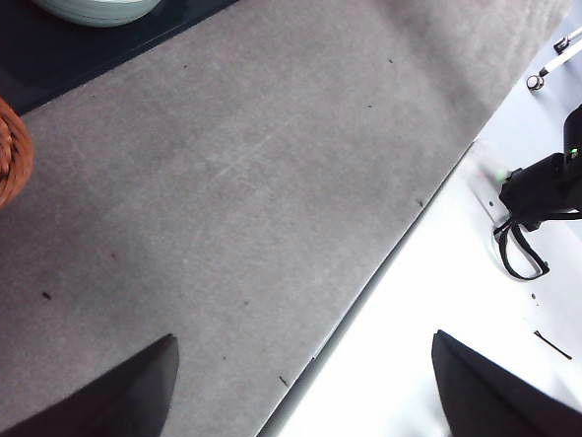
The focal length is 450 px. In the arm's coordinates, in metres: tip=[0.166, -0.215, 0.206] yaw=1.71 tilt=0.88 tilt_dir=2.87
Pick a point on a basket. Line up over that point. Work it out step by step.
Basket: at (9, 153)
Going straight down, the gripper lands at: (179, 399)
Error right in the image ≈ -0.106 m
Error up in the image ≈ 0.102 m
Image right, in the arm's axes = (cos(yaw), sin(yaw)) = (cos(1.71), sin(1.71)) = (-0.139, 0.990)
Image up, in the arm's axes = (-sin(yaw), cos(yaw)) = (-0.990, -0.139)
Move = error right × image right + error up × image up = -0.106 × (-0.139, 0.990) + 0.102 × (-0.990, -0.139) = (-0.086, -0.119) m
Goal = tip + move = (0.166, -0.215) + (-0.086, -0.119) = (0.080, -0.334) m
Distance to move = √((-0.086)² + (-0.119)²) = 0.147 m
Already lined up (within 0.02 m)? 0.147 ≥ 0.02, so no
